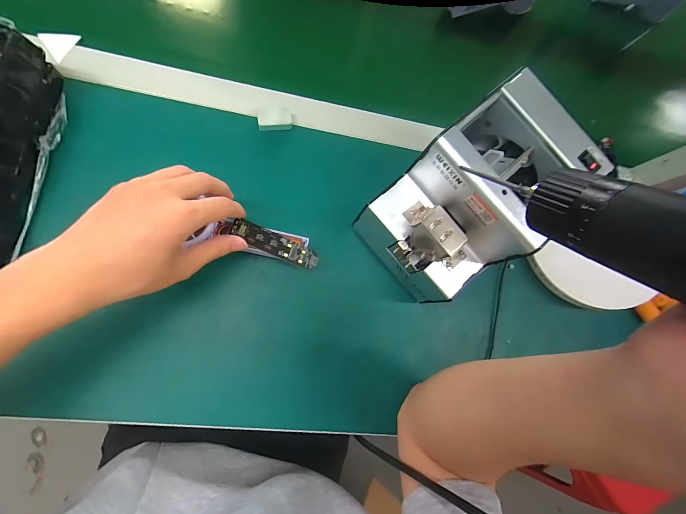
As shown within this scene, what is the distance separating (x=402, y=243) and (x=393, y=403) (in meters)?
0.188

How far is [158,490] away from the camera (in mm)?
297

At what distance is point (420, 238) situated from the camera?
0.982 ft

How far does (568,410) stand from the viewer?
0.147 m

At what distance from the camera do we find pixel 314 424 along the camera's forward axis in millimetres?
346

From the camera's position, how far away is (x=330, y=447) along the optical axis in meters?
0.498

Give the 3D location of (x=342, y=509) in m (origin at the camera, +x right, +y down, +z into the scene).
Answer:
(-0.001, 0.245, 0.307)

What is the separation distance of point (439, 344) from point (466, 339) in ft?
0.123

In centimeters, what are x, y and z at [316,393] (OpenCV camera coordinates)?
(-3.0, 15.4, 35.8)

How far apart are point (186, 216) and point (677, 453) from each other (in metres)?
0.285

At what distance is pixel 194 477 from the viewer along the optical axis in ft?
1.073

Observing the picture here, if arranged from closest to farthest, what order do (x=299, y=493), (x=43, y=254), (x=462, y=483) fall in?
(x=43, y=254), (x=462, y=483), (x=299, y=493)

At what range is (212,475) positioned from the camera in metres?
0.340

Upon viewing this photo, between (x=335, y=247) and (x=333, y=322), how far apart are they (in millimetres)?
90

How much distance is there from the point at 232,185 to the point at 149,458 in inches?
11.98

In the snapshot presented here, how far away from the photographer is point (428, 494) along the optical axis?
10.18 inches

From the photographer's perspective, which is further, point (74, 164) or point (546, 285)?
point (546, 285)

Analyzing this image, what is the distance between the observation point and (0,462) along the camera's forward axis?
82.0cm

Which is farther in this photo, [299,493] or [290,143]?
[290,143]

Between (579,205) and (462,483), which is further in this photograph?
(462,483)

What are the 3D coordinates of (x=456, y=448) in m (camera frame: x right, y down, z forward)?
(0.087, 0.146, 0.242)

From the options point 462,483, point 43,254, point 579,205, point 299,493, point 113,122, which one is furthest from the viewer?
point 113,122

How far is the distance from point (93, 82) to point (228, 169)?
169 mm
